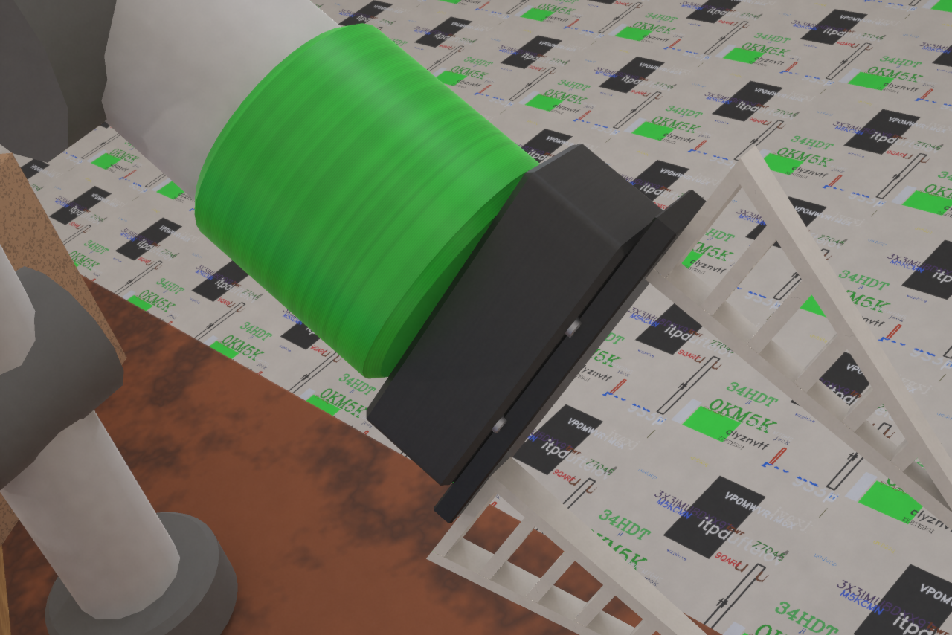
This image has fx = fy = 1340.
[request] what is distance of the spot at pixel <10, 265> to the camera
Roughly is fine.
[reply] 23 inches
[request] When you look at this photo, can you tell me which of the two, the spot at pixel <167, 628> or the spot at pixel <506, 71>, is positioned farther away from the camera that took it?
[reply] The spot at pixel <506, 71>
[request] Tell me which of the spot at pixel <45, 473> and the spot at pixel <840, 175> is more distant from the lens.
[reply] The spot at pixel <840, 175>
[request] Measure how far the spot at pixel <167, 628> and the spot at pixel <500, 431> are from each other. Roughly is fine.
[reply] 16 inches
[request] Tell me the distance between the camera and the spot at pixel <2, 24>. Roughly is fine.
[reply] 12 inches
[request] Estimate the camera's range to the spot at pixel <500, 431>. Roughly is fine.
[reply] 13 inches
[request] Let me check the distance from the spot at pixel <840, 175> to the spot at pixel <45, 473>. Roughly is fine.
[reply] 60 inches
